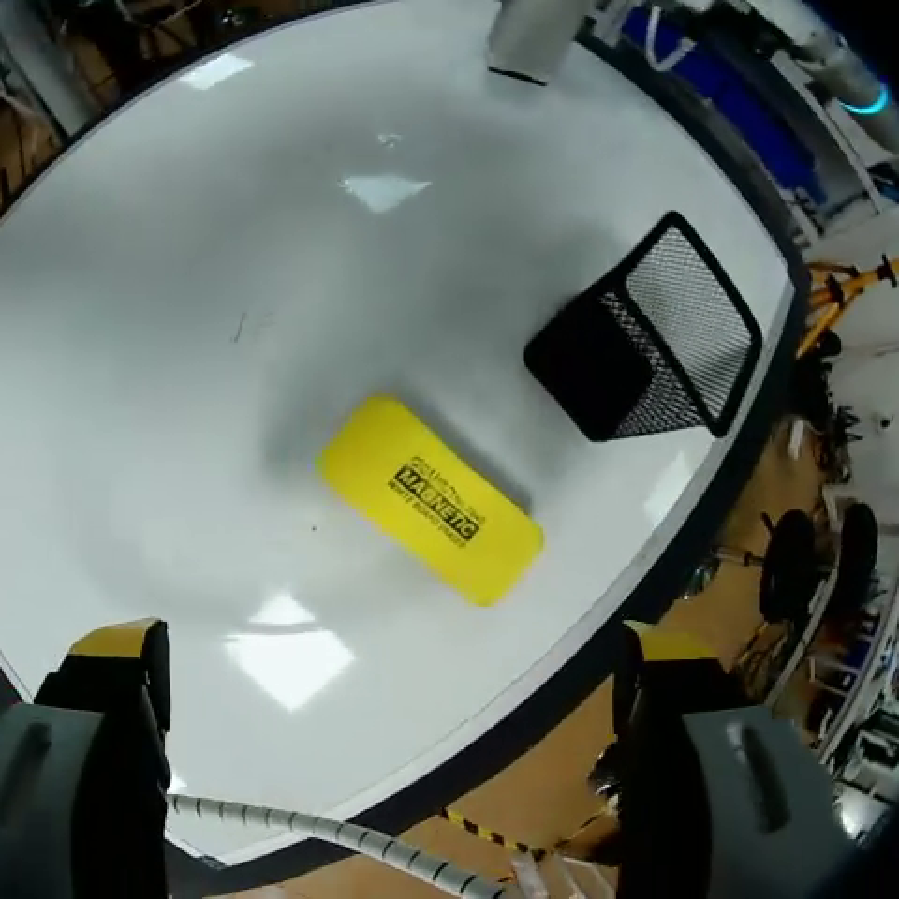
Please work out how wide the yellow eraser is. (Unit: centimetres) 4.6 cm
